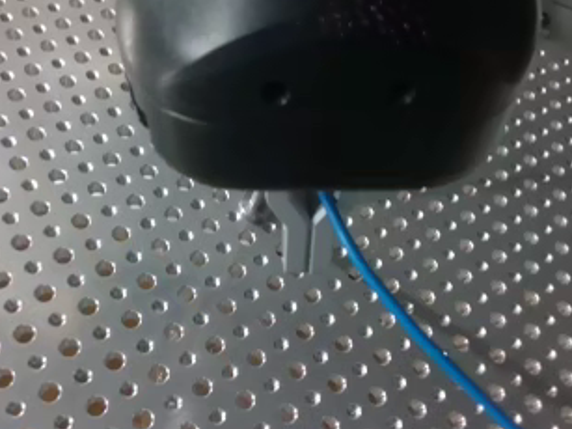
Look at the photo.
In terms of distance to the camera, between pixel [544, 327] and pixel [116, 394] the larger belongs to pixel [544, 327].
